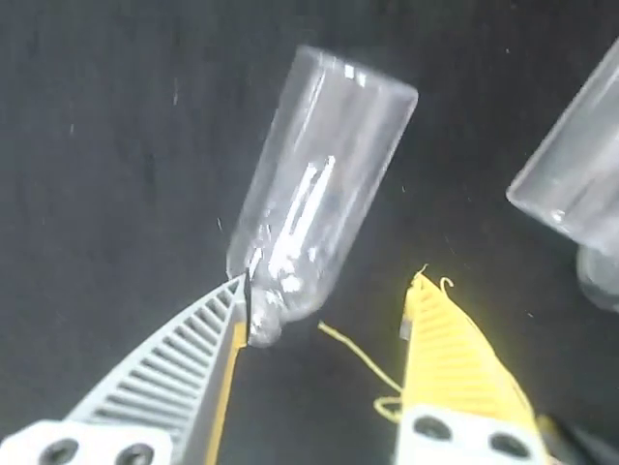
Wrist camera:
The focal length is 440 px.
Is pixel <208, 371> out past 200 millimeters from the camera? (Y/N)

N

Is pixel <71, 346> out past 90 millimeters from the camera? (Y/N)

Y

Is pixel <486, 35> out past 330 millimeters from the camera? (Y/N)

N

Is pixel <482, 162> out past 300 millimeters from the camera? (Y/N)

N

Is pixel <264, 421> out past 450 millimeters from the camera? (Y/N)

N

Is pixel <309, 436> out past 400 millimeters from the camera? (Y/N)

N

